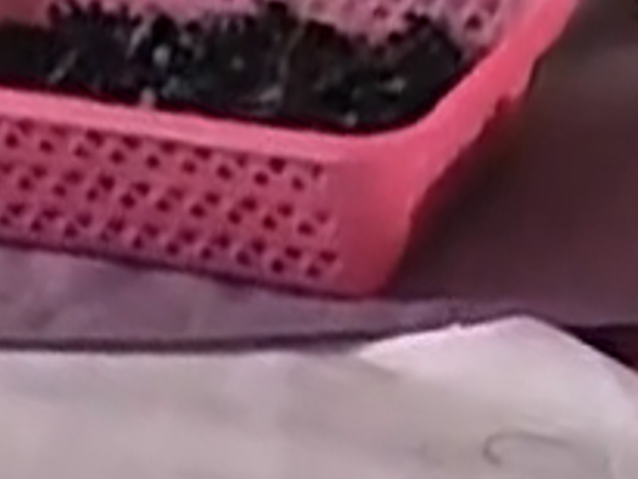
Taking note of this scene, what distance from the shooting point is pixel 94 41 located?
827 millimetres

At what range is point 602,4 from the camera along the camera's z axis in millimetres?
753

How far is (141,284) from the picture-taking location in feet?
2.434

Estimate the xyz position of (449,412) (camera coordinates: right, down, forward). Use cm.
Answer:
(4.0, 5.3, 66.1)

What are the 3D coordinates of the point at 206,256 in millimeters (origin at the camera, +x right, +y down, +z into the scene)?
(-38, 6, 742)

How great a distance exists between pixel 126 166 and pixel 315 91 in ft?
0.244

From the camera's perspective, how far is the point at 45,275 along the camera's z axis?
0.764 m

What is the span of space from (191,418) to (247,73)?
0.153 m

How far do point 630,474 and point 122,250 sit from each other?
0.219 meters

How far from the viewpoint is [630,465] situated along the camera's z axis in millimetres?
625

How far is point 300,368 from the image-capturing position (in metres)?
0.695

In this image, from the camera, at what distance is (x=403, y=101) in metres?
0.743

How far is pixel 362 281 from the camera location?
0.712 metres

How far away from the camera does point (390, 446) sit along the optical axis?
2.155ft

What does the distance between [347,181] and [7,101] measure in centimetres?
12.8

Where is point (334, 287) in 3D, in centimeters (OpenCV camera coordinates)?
(0.5, 1.6, 71.8)
